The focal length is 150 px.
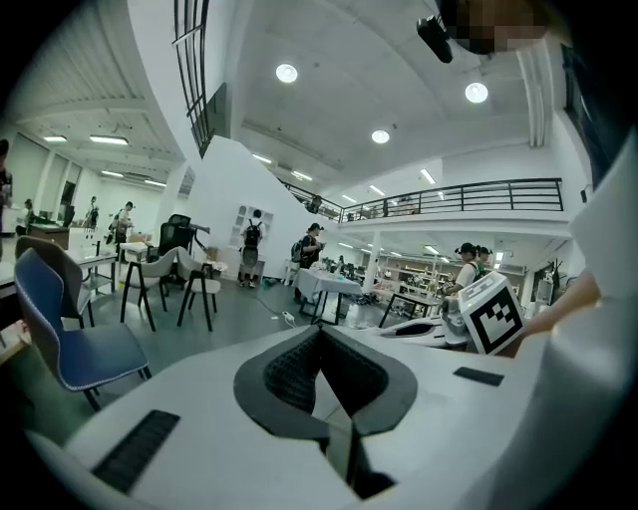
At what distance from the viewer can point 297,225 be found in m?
4.967

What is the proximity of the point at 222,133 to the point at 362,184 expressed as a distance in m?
7.601

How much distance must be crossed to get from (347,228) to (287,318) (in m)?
5.590

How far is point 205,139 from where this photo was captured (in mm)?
3255

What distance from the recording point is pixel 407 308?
12.890 feet

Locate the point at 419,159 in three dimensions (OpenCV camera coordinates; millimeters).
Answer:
(3791, -3454, 4611)

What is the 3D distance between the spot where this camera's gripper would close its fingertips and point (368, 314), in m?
3.757

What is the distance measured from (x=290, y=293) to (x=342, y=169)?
23.736 feet

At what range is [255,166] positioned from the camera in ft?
13.191

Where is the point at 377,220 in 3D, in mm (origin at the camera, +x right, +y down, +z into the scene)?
(2233, -1148, 5574)

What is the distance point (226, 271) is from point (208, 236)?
1125 millimetres

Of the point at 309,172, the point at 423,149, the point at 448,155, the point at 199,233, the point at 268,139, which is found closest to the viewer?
the point at 199,233

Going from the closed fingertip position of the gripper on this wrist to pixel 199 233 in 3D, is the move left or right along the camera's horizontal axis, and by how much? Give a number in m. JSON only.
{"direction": "left", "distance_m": 2.377}

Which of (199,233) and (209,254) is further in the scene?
(209,254)

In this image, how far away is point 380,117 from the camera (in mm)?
4027

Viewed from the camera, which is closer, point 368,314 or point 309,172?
point 368,314

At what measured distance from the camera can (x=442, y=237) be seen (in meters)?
4.106

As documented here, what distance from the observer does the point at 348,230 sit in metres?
7.006

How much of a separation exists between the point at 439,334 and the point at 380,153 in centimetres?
746.2

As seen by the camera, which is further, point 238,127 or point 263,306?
point 238,127

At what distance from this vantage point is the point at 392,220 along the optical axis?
499.8 cm

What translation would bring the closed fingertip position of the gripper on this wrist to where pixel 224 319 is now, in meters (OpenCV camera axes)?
(-1.252, 0.856, 1.564)

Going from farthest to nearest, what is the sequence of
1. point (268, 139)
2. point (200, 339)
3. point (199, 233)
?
point (268, 139) > point (199, 233) > point (200, 339)

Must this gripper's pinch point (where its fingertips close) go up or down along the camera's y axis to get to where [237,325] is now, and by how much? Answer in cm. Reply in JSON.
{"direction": "down", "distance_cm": 89.8}

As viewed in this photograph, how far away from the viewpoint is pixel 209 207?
11.328ft

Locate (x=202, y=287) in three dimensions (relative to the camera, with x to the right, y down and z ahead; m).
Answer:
(-1.177, 0.377, 1.266)

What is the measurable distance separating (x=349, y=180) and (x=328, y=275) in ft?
25.304
